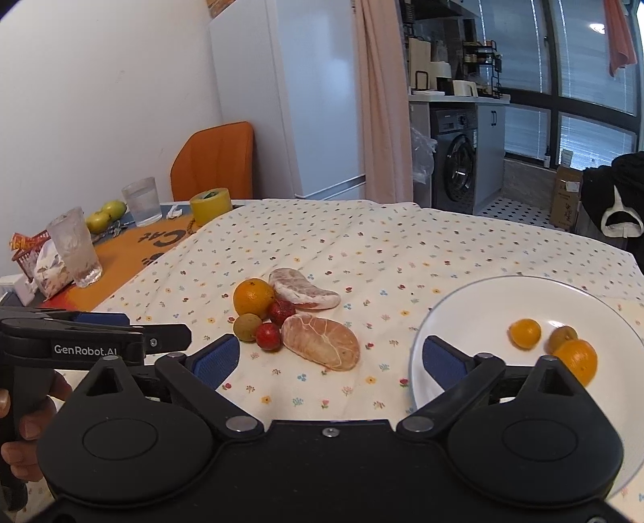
Question: How far from the orange at 253,295 is the white plate at 473,318?
Answer: Roughly 19.2 cm in a straight line.

Question: Am I right that the peeled pink pomelo segment at 320,340 is wider than 1.9 cm?
Answer: Yes

Question: Please identify which of the orange at 253,295 and the peeled pink pomelo segment at 320,340 is nearest the camera.
Answer: The peeled pink pomelo segment is closer.

Question: Could you estimate how far the white plate at 473,318 is from the camera?
Answer: 21.8 cm from the camera.

